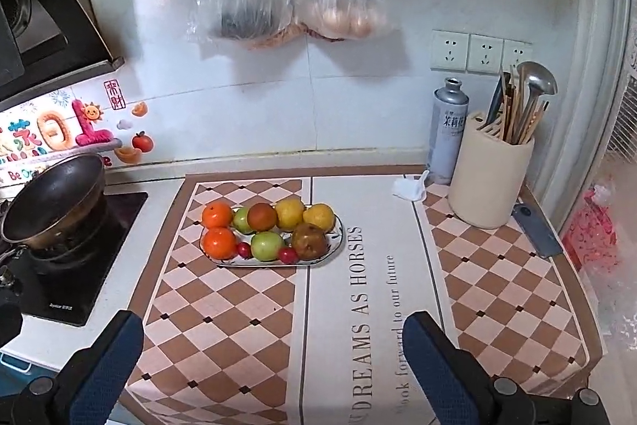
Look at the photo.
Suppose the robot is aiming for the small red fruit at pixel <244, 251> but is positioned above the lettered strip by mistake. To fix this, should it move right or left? left
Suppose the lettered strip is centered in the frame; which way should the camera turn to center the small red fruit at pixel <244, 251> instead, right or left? left
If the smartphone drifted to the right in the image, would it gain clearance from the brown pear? yes
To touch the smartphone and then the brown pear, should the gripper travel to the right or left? left
